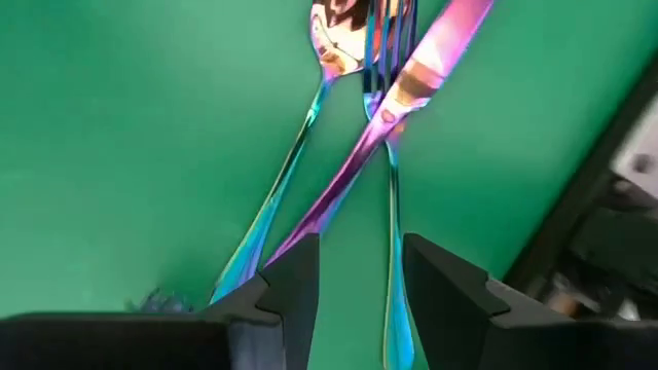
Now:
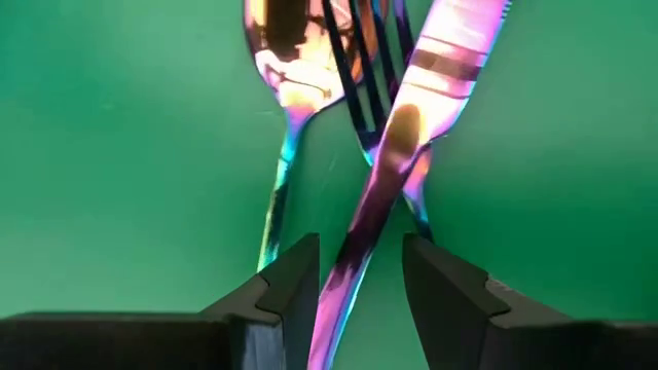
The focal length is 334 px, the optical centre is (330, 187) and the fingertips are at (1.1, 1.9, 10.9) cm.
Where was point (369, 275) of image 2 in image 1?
[343, 210]
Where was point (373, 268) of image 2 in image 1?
[347, 206]
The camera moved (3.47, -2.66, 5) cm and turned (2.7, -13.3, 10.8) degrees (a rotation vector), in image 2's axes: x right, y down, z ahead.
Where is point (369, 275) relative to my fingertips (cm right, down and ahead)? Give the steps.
In image 1: (343, 210)
Lens distortion: small
With the camera's turn undone = (343, 210) rotated by (-2.7, 13.3, -10.8) degrees = (428, 217)
Parallax in x = 428 − 369 = 59 px
Pixels from centre = 428 − 330 = 98 px
Depth = (focal length × move right − pixels from centre × move ahead) ÷ parallax = (334 × 3.47 − 98 × 5) ÷ 59 = (1158.98 − 490) ÷ 59 = 668.98 ÷ 59 = 11.3 cm
Right of the camera = (x − centre x) × depth ÷ focal length = (369 − 330) × 11.3 ÷ 334 = 1.3 cm
Down from the camera = (y − centre y) × depth ÷ focal length = (275 − 187) × 11.3 ÷ 334 = 3.0 cm
From the fingertips = (right, down, depth) − fingertips = (1.3, 3.0, 11.3) − (1.1, 1.9, 10.9) = (0.2, 1.1, 0.4) cm
Between the fingers? maybe
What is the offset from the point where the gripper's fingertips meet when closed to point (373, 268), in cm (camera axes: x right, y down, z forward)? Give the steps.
In image 1: (347, 206)
Lens distortion: small
With the camera's turn undone = (347, 206) rotated by (-2.7, 13.3, -10.8) degrees = (432, 212)
Parallax in x = 432 − 373 = 59 px
Pixels from centre = 432 − 330 = 102 px
Depth = (focal length × move right − pixels from centre × move ahead) ÷ parallax = (334 × 3.47 − 102 × 5) ÷ 59 = (1158.98 − 510) ÷ 59 = 648.98 ÷ 59 = 11.0 cm
Right of the camera = (x − centre x) × depth ÷ focal length = (373 − 330) × 11.0 ÷ 334 = 1.4 cm
Down from the camera = (y − centre y) × depth ÷ focal length = (268 − 187) × 11.0 ÷ 334 = 2.7 cm
From the fingertips = (right, down, depth) − fingertips = (1.4, 2.7, 11.0) − (1.1, 1.9, 10.9) = (0.3, 0.8, 0.1) cm
Between the fingers? yes
